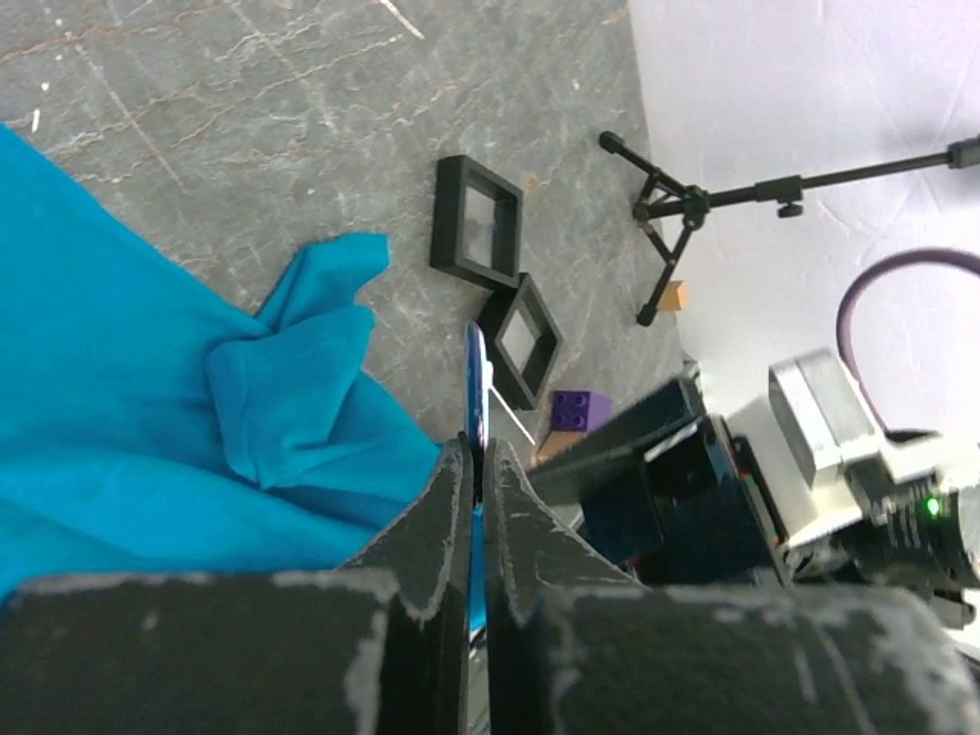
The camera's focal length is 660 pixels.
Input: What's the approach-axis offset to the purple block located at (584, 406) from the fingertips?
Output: 21.8 centimetres more.
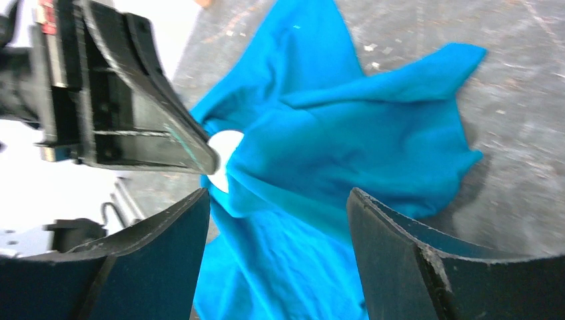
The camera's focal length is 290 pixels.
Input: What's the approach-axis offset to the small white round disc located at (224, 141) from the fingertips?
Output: 3.9 centimetres more.
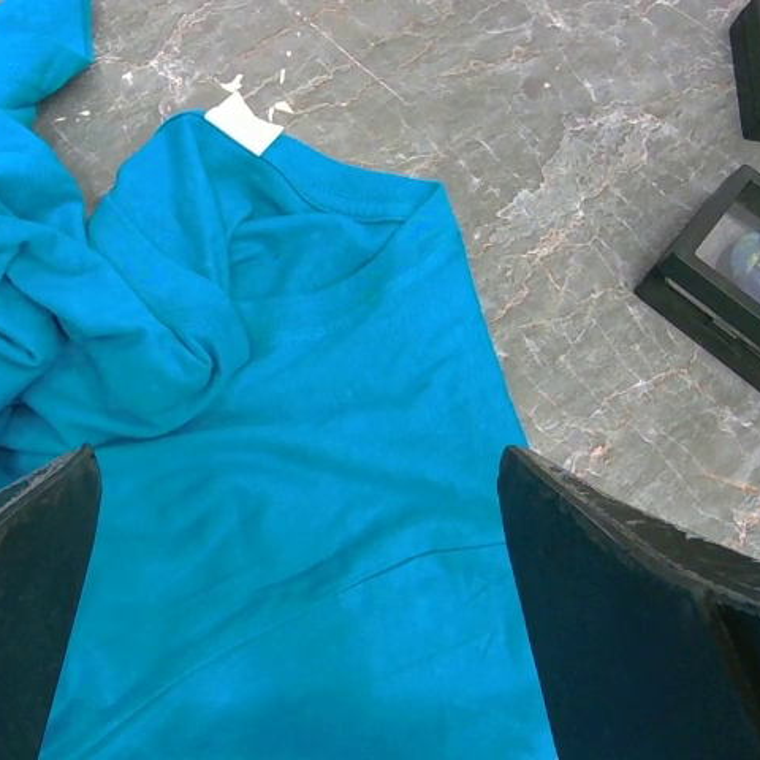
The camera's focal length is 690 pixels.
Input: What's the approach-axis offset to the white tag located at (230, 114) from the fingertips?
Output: 16.8 centimetres more.
